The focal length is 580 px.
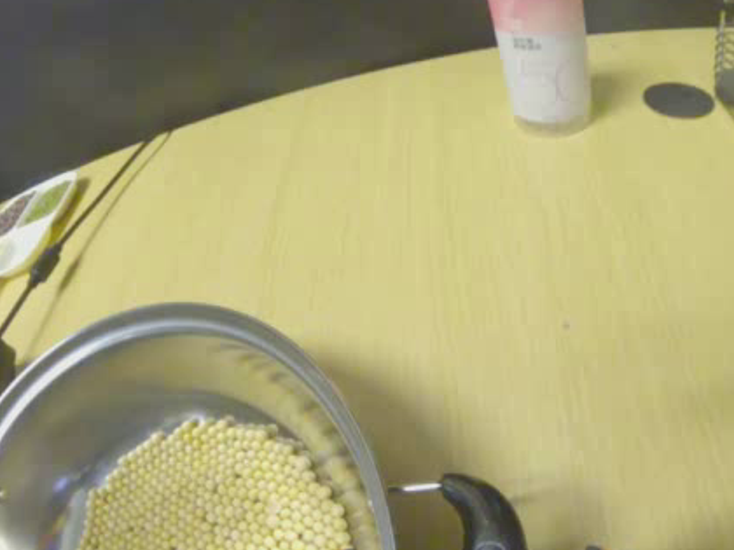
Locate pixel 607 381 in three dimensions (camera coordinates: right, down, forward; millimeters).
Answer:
(117, 58, 251)

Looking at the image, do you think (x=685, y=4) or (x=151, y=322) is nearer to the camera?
(x=151, y=322)

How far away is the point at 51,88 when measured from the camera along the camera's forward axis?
536 mm

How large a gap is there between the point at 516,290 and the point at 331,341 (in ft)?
0.371

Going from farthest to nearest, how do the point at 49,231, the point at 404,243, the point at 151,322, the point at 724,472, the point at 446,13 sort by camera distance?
the point at 49,231 > the point at 446,13 > the point at 404,243 > the point at 151,322 > the point at 724,472

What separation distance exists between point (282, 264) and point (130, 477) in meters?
0.193

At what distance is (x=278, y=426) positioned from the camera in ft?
0.917

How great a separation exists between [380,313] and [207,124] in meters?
0.407

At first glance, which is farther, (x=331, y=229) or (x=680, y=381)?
(x=331, y=229)

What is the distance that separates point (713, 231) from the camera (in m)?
0.292

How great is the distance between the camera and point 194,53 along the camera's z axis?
525mm

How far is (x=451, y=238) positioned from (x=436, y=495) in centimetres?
18.5

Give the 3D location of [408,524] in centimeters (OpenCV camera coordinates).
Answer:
(1.5, 13.0, 23.5)

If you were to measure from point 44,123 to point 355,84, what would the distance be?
15.15 inches

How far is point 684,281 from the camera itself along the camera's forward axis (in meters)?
0.275

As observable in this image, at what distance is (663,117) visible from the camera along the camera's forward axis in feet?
1.240

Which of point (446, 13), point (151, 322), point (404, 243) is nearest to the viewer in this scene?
point (151, 322)

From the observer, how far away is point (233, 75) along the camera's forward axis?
21.77 inches

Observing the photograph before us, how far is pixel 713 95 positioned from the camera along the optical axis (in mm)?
383

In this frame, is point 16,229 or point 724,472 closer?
point 724,472

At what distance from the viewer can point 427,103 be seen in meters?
0.486

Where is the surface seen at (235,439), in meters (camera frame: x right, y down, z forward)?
(-0.077, 0.101, 0.296)

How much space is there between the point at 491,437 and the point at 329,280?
6.49 inches
